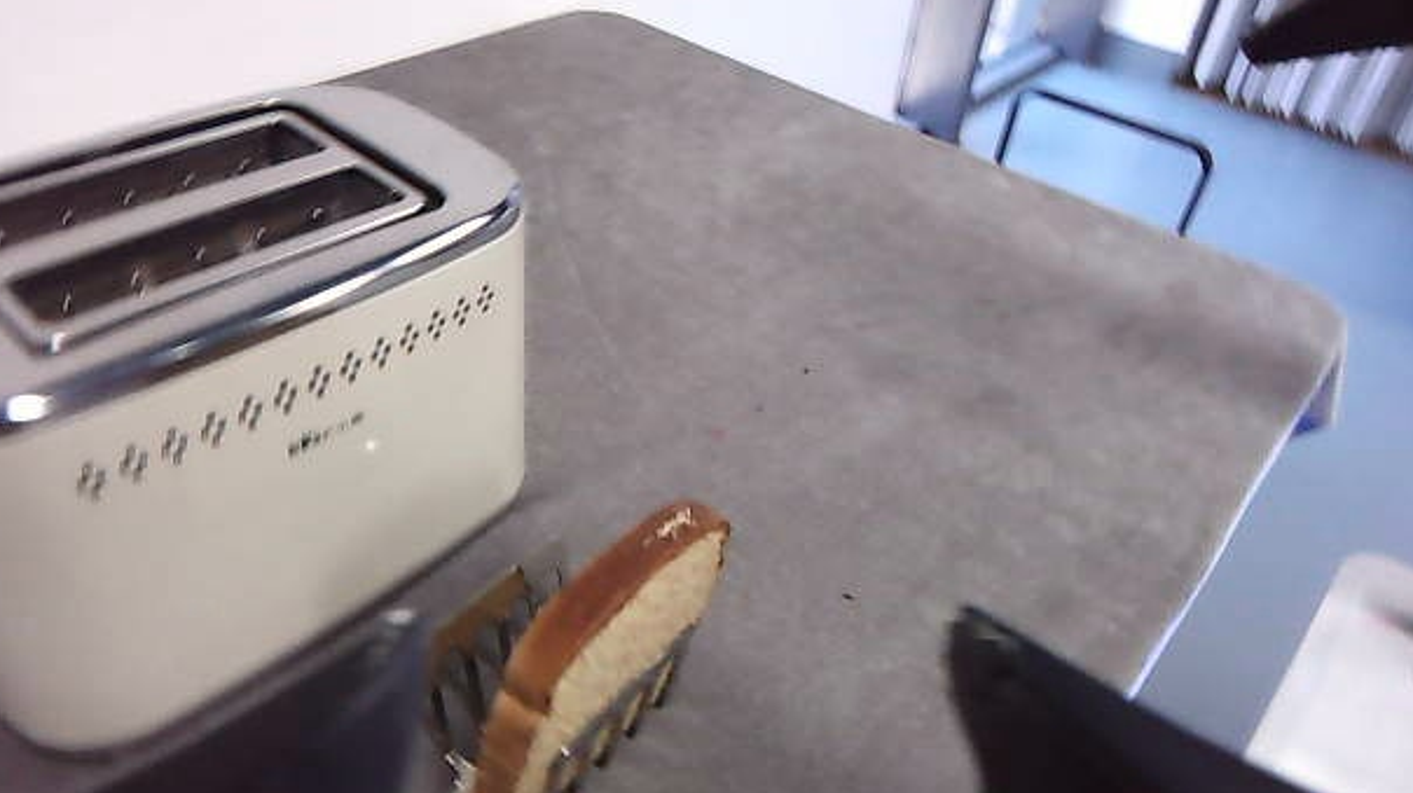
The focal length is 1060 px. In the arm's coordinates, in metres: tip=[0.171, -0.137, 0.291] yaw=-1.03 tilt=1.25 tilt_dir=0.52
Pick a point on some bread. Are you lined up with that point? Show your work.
Bread: pixel (614, 623)
Going straight down, the gripper lands: below the image
Offset right in the image ≈ -0.016 m
Offset up in the image ≈ 0.134 m
Image right, in the arm's axes = (cos(yaw), sin(yaw)) = (cos(-1.03), sin(-1.03)) = (0.515, -0.857)
Image up, in the arm's axes = (-sin(yaw), cos(yaw)) = (0.857, 0.515)
Move = offset right × image right + offset up × image up = -0.016 × (0.515, -0.857) + 0.134 × (0.857, 0.515) = (0.107, 0.083) m
New position = tip + move = (0.171, -0.137) + (0.107, 0.083) = (0.278, -0.054) m
Length of the move = √(0.107² + 0.083²) = 0.135 m
Lined up (within 0.02 m)? 0.135 ≥ 0.02, so no
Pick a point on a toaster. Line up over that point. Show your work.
Toaster: pixel (230, 331)
Going straight down, the gripper lands: below the image
Offset right in the image ≈ -0.143 m
Offset up in the image ≈ 0.204 m
Image right, in the arm's axes = (cos(yaw), sin(yaw)) = (cos(-1.03), sin(-1.03)) = (0.515, -0.857)
Image up, in the arm's axes = (-sin(yaw), cos(yaw)) = (0.857, 0.515)
Move = offset right × image right + offset up × image up = -0.143 × (0.515, -0.857) + 0.204 × (0.857, 0.515) = (0.101, 0.228) m
New position = tip + move = (0.171, -0.137) + (0.101, 0.228) = (0.272, 0.091) m
Length of the move = √(0.101² + 0.228²) = 0.249 m
Lined up already (within 0.02 m)? 0.249 ≥ 0.02, so no
